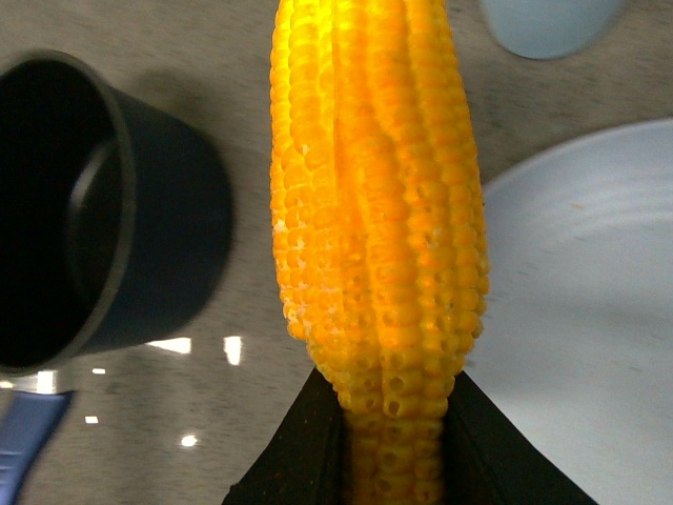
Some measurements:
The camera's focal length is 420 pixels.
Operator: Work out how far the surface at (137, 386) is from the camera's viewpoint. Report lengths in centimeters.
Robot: 31.0 cm
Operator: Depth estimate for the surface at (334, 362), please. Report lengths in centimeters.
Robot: 7.5 cm
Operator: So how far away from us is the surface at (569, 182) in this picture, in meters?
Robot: 0.182 m
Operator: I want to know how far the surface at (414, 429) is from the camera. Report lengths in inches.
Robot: 2.9 in
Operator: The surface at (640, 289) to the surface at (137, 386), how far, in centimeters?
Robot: 32.0 cm
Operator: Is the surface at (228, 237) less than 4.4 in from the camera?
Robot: No
